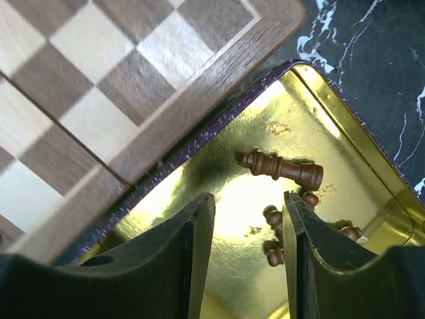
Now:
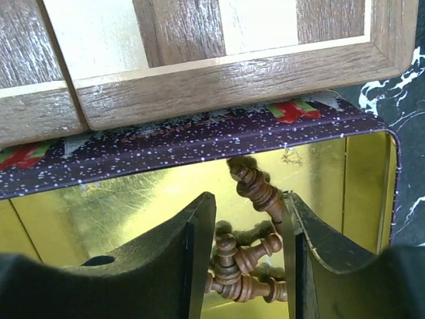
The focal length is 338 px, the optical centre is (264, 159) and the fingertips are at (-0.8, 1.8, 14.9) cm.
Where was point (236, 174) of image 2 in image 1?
[244, 163]
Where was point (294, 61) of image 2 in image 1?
[221, 64]
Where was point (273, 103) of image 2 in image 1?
[230, 99]
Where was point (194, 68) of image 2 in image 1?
[163, 110]
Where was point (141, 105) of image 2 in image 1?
[148, 152]
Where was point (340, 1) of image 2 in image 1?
[222, 10]
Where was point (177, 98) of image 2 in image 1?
[165, 134]
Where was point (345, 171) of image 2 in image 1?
[330, 114]
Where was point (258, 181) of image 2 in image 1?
[259, 159]
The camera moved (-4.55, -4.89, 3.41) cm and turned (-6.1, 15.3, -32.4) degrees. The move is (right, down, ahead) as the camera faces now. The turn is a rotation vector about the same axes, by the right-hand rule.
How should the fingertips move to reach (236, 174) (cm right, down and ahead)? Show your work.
In image 1: (244, 163)
Lens distortion: small
Corrected for the turn = (244, 163) rotated by (6.1, -15.3, 32.4) degrees = (166, 90)
Parallax in y = 90 - 174 = -84 px
Pixels from centre = 90 - 159 = -69 px
Depth = (focal length × move down - pixels from centre × move ahead) / parallax = (338 × (-4.89) - (-69) × 3.41) / (-84) = (-1652.82 - (-235.29)) / (-84) = -1417.53 / (-84) = 16.9 cm
Right of the camera = (x - centre x) × depth / focal length = (236 - 264) × 16.9 / 338 = -1.4 cm
Down from the camera = (y - centre y) × depth / focal length = (174 - 159) × 16.9 / 338 = 0.7 cm
Offset = (right, down, depth) - fingertips = (-1.4, 0.7, 16.9) - (-0.8, 1.8, 14.9) = (-0.6, -1.1, 2.0) cm
Would the fingertips close on that exact spot? no
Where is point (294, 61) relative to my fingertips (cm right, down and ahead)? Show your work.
In image 1: (221, 64)
Lens distortion: small
Corrected for the turn = (221, 64) rotated by (6.1, -15.3, 32.4) degrees = (201, -16)
Parallax in x = 201 - 294 = -93 px
Pixels from centre = 201 - 264 = -63 px
Depth = (focal length × move right - pixels from centre × move ahead) / parallax = (338 × (-4.55) - (-63) × 3.41) / (-93) = (-1537.9 - (-214.83)) / (-93) = -1323.07 / (-93) = 14.2 cm
Right of the camera = (x - centre x) × depth / focal length = (294 - 264) × 14.2 / 338 = 1.3 cm
Down from the camera = (y - centre y) × depth / focal length = (61 - 159) × 14.2 / 338 = -4.1 cm
Offset = (right, down, depth) - fingertips = (1.3, -4.1, 14.2) - (-0.8, 1.8, 14.9) = (2.1, -5.9, -0.7) cm
Would the fingertips close on that exact spot? no
